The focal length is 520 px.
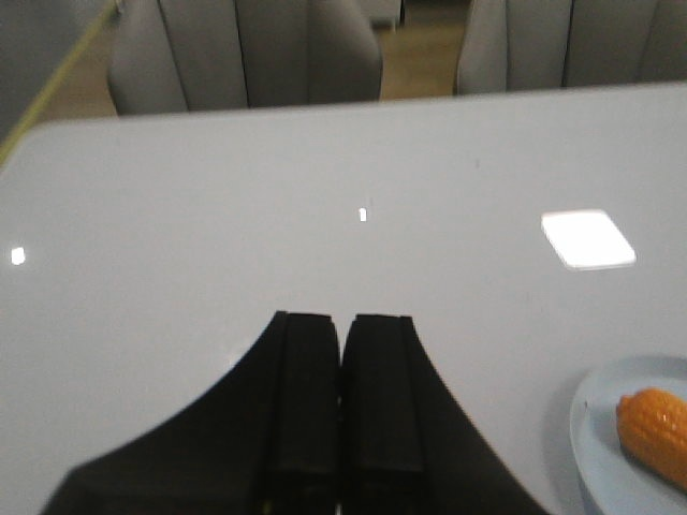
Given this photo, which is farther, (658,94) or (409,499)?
(658,94)

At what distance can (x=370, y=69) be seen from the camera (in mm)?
969

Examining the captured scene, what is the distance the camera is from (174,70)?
976 millimetres

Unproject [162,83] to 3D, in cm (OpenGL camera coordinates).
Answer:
(-32.6, 27.0, -95.1)

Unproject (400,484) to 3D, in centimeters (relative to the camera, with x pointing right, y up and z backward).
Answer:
(0.7, -3.3, -6.9)

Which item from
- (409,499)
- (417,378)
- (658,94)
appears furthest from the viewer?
(658,94)

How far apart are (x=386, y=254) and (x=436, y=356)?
0.143 metres

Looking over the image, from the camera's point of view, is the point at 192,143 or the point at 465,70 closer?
the point at 192,143

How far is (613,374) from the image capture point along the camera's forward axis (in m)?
0.431

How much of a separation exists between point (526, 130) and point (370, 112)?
239 millimetres

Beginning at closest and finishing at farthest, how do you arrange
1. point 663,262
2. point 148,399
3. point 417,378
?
point 417,378 → point 148,399 → point 663,262

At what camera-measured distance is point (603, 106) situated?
0.852m

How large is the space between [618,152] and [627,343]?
36.6 centimetres

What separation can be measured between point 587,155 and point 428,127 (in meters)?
0.226

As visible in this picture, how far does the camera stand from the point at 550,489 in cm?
37.0

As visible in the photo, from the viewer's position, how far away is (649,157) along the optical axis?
0.732 metres

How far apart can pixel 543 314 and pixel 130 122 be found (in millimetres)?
659

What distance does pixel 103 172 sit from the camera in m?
0.710

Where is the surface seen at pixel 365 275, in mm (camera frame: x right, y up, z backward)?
(22, -43, -546)

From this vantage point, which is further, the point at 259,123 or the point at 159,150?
the point at 259,123

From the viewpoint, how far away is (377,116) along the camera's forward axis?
0.832 meters

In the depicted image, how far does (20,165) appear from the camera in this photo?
2.373ft

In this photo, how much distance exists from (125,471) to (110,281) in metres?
0.522
